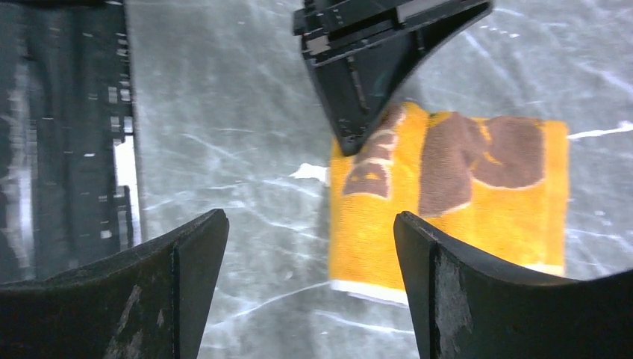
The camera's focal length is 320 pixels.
Only counting the approach direction, the small mustard-yellow towel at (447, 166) is forward of the fingertip plane by 69 mm.
The lateral shift required before the jaws line up with the small mustard-yellow towel is 92 mm right.
